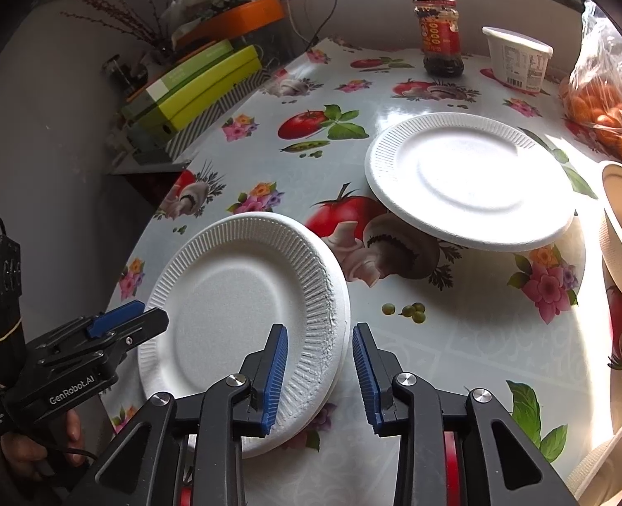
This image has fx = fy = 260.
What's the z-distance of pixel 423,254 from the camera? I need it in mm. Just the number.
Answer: 152
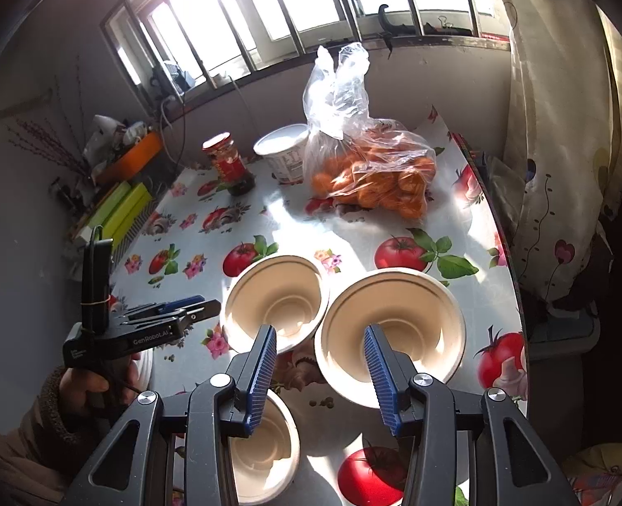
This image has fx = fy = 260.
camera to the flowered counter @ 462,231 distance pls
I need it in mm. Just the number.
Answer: 293
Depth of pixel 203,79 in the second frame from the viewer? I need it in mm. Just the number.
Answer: 589
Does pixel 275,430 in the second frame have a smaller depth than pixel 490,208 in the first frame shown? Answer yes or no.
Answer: No.
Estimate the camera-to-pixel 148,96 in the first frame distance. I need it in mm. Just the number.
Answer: 344
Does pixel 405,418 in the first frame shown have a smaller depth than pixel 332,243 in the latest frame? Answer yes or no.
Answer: Yes.
